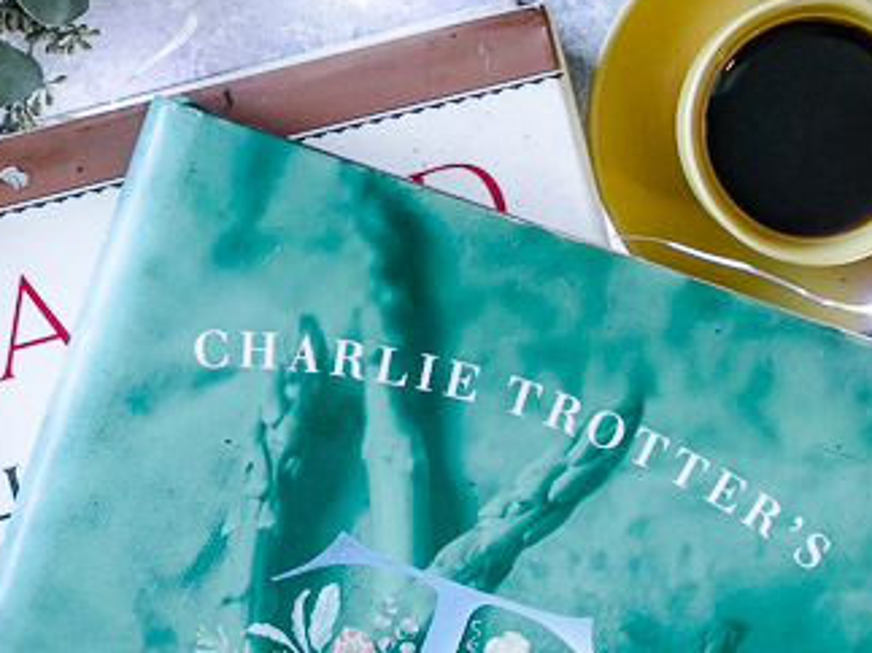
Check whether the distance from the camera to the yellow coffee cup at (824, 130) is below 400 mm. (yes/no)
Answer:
no
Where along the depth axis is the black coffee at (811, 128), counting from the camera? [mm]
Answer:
558 mm
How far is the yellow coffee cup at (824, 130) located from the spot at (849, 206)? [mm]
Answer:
22 mm
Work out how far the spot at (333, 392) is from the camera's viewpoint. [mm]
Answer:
519 mm
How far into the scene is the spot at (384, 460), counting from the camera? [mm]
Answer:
517 mm
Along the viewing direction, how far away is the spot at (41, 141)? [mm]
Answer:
557 mm
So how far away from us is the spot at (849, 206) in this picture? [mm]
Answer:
555 mm
